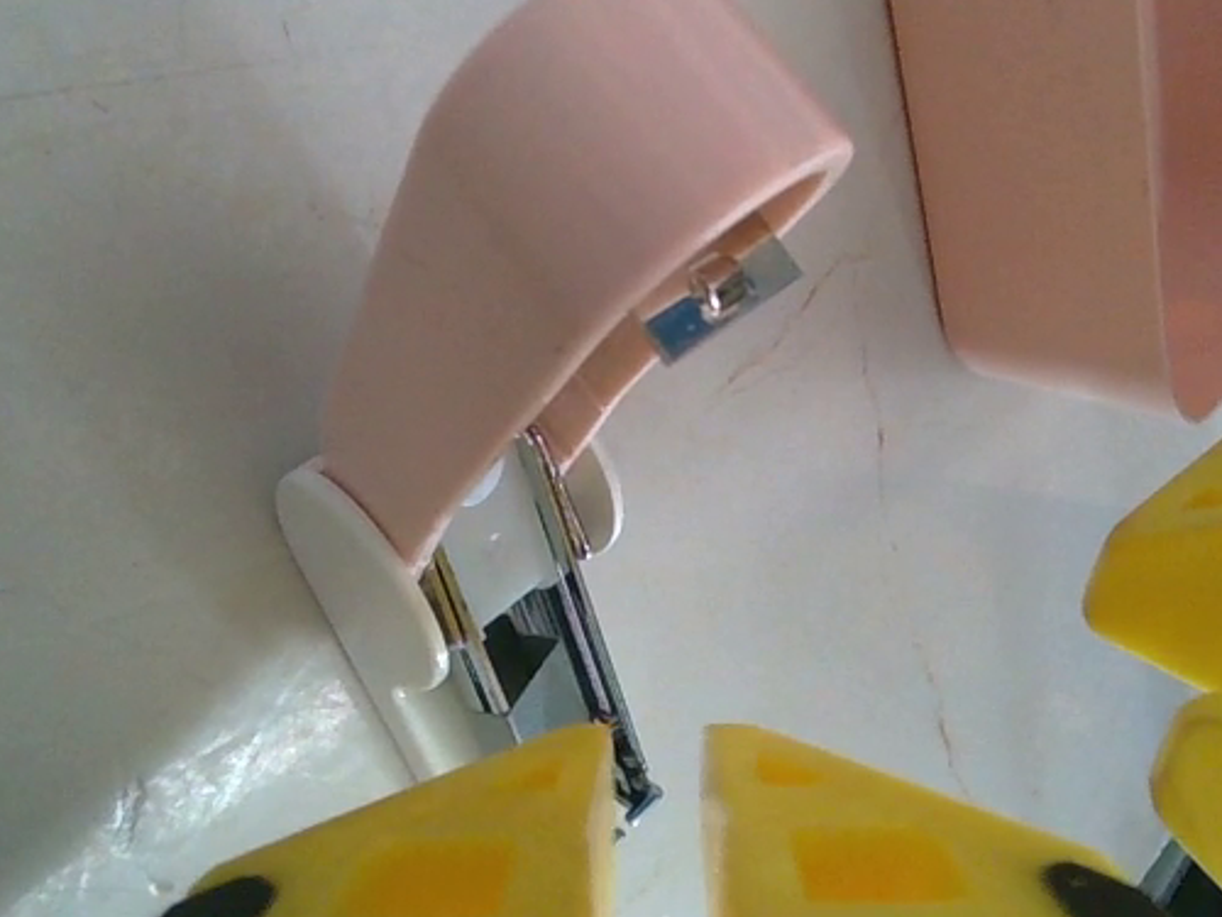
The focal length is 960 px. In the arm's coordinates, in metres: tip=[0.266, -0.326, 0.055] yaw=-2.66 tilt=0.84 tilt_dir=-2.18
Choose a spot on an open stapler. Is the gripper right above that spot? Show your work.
Open stapler: at (570, 248)
Spot straight below the gripper: (529, 712)
Offset right in the image ≈ -0.032 m (measured in the arm's xy plane; from this camera angle, the point appears right of the landing spot)
Offset up in the image ≈ 0.047 m
Image right, in the arm's axes = (cos(yaw), sin(yaw)) = (cos(-2.66), sin(-2.66)) = (-0.886, -0.463)
Image up, in the arm's axes = (-sin(yaw), cos(yaw)) = (0.463, -0.886)
Move = offset right × image right + offset up × image up = -0.032 × (-0.886, -0.463) + 0.047 × (0.463, -0.886) = (0.050, -0.027) m
New position = tip + move = (0.266, -0.326) + (0.050, -0.027) = (0.316, -0.353) m
Distance to move = √(0.050² + (-0.027)²) = 0.057 m
Lined up (within 0.02 m)? 0.057 ≥ 0.02, so no
